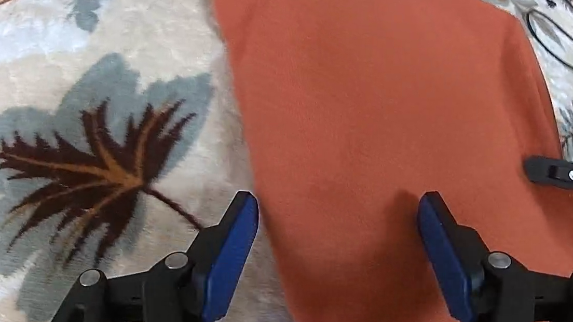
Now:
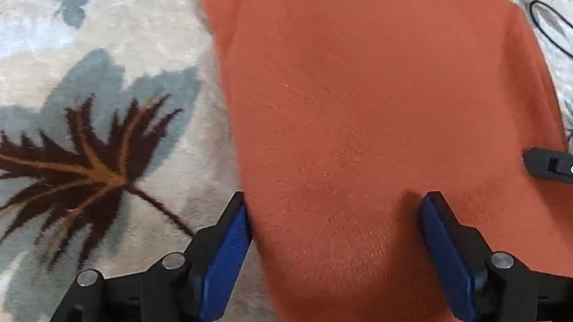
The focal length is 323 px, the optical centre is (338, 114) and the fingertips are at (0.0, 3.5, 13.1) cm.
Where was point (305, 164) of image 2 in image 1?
[312, 165]
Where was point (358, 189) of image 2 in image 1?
[360, 189]
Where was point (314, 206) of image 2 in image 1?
[321, 206]
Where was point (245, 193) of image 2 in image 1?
[254, 194]
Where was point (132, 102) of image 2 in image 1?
[147, 107]
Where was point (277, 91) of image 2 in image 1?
[287, 96]
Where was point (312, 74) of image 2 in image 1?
[322, 83]
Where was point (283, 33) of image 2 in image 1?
[292, 42]
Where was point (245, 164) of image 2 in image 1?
[257, 166]
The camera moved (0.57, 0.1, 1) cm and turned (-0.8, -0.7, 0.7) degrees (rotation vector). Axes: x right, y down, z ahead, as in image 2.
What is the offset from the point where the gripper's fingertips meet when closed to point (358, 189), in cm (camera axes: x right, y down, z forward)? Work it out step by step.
In image 1: (360, 189)
Lens distortion: small
With the camera's turn undone = (360, 189) rotated by (0.8, 0.7, -0.7) degrees = (365, 184)
Shift in x = 365 - 358 = 7 px, too small to triangulate
Estimated depth: about 12.7 cm
Right of the camera = (x - centre x) * depth / focal length = (358 - 338) * 12.7 / 323 = 0.8 cm
Down from the camera = (y - centre y) * depth / focal length = (189 - 114) * 12.7 / 323 = 2.9 cm
From the fingertips = (right, down, depth) - fingertips = (0.8, 2.9, 12.7) - (0.0, 3.5, 13.1) = (0.8, -0.6, -0.4) cm
Between the fingers? yes
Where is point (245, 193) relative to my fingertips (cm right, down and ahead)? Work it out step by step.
In image 1: (254, 194)
Lens distortion: too large to triangulate
Estimated depth: about 11.7 cm
Right of the camera: about -3.6 cm
Down from the camera: about 3.0 cm
From the fingertips = (right, down, depth) - fingertips = (-3.6, 3.0, 11.7) - (0.0, 3.5, 13.1) = (-3.6, -0.5, -1.4) cm
Between the fingers? maybe
